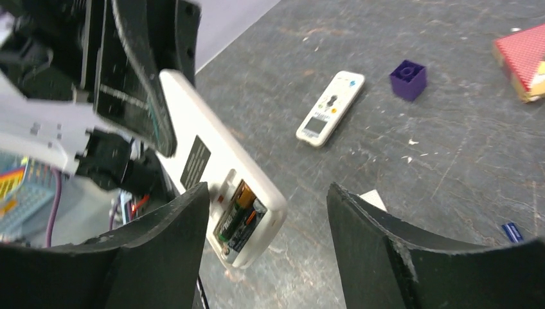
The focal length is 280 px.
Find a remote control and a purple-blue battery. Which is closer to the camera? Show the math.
Remote control: at (330, 109), depth ≈ 41.4 cm
Purple-blue battery: at (509, 228), depth ≈ 26.2 cm
Depths: 26.2 < 41.4
Answer: purple-blue battery
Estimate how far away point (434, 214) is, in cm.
30.6
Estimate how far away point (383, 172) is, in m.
0.35
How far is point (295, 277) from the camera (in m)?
0.34
